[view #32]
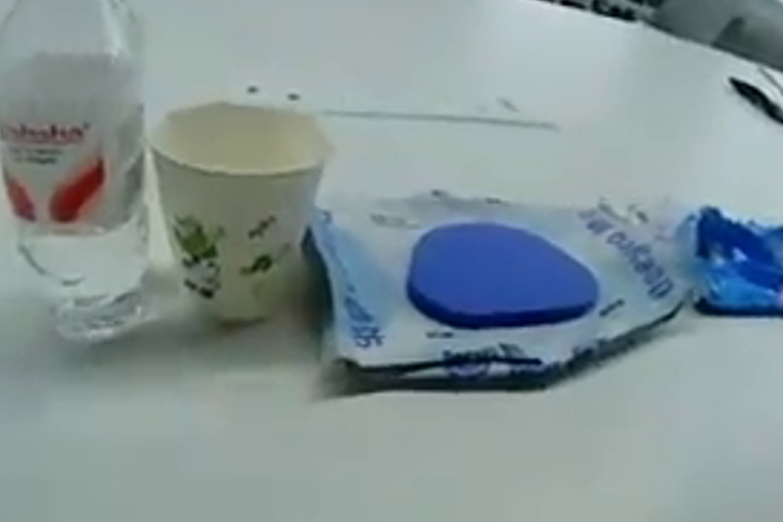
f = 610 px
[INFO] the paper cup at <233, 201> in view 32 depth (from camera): 0.217 metres.
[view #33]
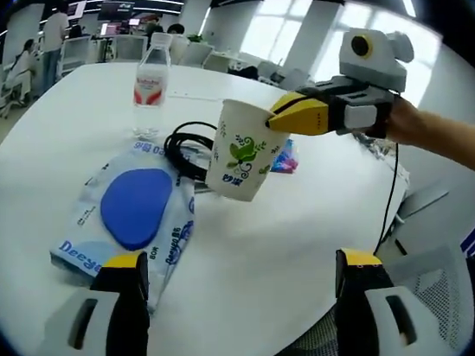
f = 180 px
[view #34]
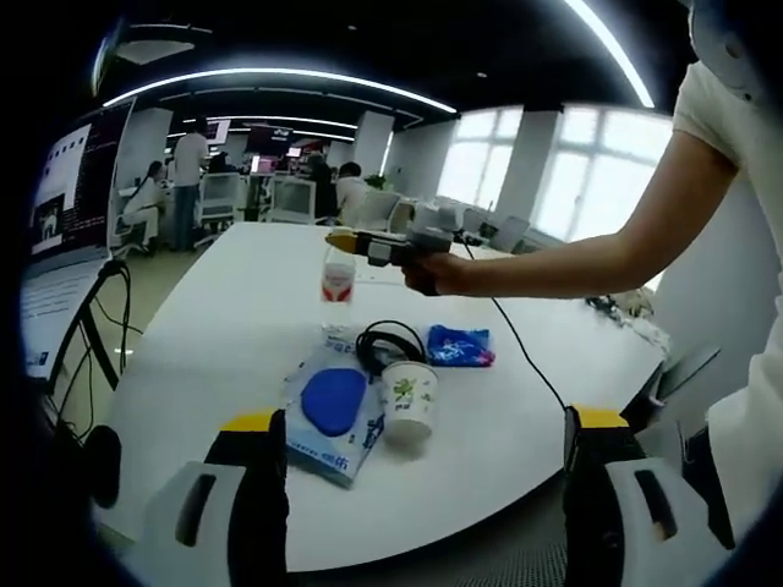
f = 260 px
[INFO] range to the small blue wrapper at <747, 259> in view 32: 0.382 metres.
